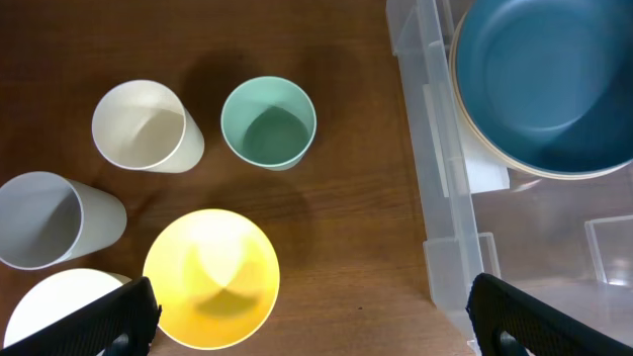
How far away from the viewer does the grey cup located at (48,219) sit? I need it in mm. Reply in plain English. The camera sees the grey cup located at (48,219) at a depth of 307 millimeters.
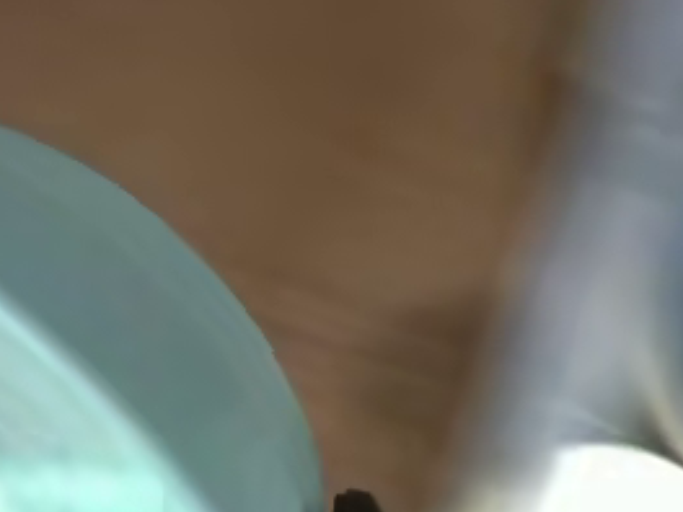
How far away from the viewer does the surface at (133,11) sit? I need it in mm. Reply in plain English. The camera sees the surface at (133,11) at a depth of 339 millimeters.
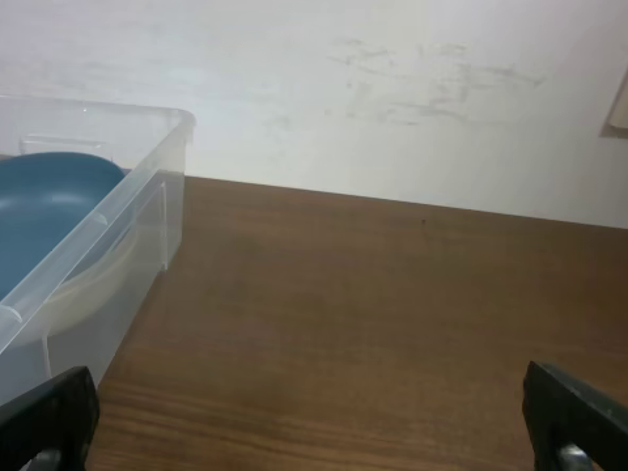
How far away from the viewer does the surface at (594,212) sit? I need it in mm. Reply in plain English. The camera sees the surface at (594,212) at a depth of 609 millimeters.
